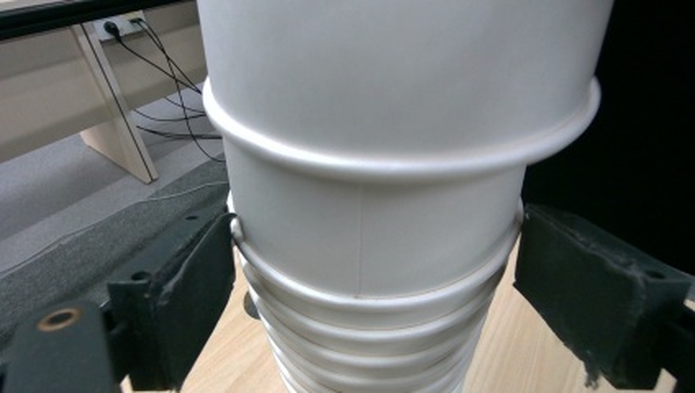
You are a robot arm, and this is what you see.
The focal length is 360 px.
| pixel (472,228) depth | 2.7 inches. |
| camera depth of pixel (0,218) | 55.4 inches. |
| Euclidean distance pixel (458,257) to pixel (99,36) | 60.5 inches. |
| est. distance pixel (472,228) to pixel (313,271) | 1.3 inches. |
